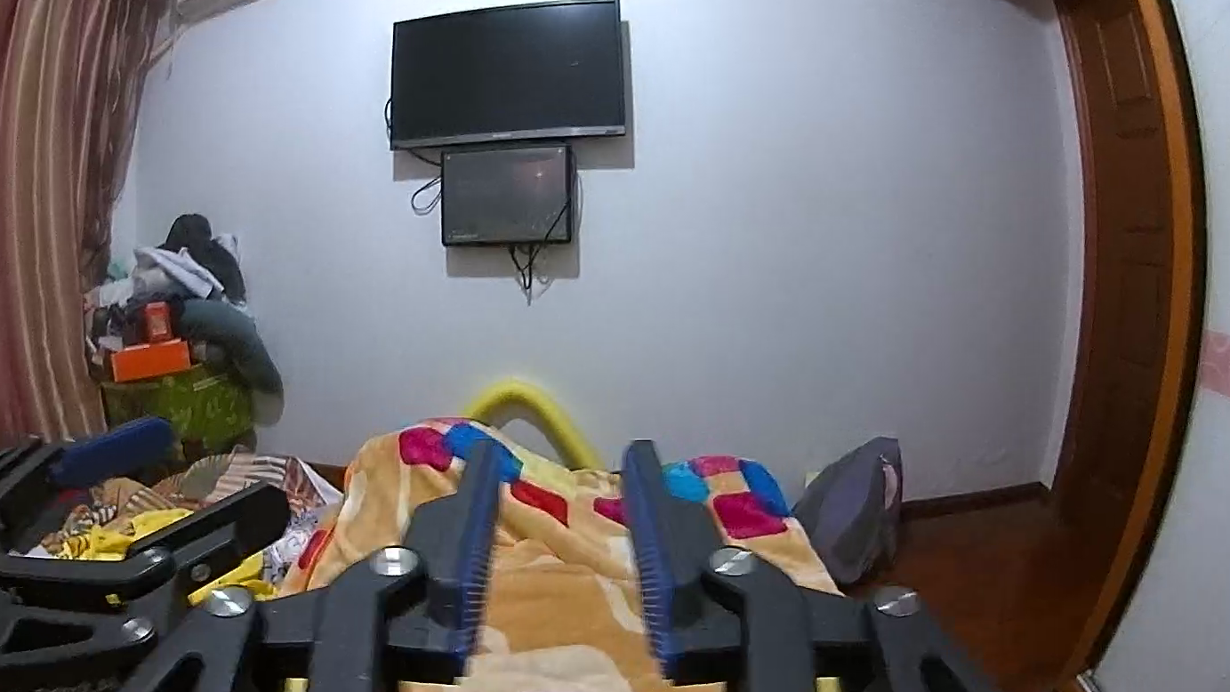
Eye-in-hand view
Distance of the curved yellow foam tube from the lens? approx. 5.5ft
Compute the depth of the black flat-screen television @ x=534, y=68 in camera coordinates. approx. 5.0ft
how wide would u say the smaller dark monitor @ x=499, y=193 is approx. 1.3ft
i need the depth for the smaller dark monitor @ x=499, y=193 approx. 5.2ft
